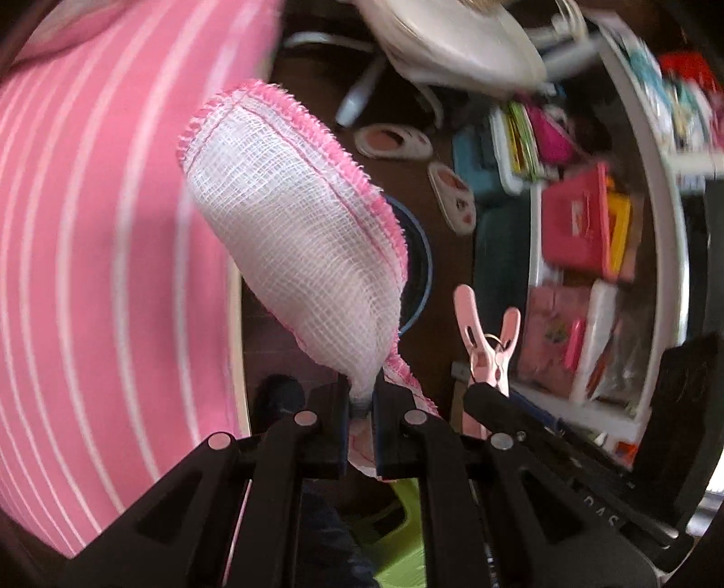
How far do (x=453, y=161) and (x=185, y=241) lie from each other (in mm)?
932

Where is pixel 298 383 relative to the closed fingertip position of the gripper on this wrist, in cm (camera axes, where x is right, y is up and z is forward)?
(-16.8, -20.6, 58.9)

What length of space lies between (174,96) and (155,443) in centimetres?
35.5

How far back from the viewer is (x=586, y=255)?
467mm

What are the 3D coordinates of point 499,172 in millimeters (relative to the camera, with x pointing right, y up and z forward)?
(405, 356, 681)

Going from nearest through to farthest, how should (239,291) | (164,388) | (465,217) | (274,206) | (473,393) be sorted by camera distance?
1. (274,206)
2. (473,393)
3. (164,388)
4. (239,291)
5. (465,217)

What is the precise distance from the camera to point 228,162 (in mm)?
71

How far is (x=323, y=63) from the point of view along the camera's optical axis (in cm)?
68.5

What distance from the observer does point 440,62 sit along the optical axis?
1.109ft

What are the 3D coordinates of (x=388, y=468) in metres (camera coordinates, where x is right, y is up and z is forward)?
(0.007, -0.044, 0.061)

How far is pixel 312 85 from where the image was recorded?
68.0 centimetres

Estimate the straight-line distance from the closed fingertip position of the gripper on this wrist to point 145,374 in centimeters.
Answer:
21.5

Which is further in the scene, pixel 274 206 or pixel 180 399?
pixel 180 399

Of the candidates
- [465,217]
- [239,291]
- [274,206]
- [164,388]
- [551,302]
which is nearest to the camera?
[274,206]

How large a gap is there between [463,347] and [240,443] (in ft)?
3.223

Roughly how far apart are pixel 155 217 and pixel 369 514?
44.34 inches

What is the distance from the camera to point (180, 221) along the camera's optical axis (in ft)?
0.733

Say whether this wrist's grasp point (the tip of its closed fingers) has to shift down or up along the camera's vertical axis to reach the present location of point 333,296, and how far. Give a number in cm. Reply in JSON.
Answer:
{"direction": "up", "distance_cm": 3.4}

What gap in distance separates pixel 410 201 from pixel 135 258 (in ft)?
2.553

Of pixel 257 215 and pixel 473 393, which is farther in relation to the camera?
pixel 473 393

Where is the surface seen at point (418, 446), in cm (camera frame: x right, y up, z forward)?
(1.6, -4.0, 6.5)

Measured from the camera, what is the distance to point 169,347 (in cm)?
22.0

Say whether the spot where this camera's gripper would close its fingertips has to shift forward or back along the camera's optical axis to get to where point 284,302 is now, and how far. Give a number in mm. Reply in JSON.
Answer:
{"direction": "back", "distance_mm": 48}

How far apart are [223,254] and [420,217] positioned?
2.238ft

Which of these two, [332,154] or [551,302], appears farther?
[551,302]

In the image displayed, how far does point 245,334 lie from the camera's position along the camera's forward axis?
2.231ft

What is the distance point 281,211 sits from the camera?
0.076 metres
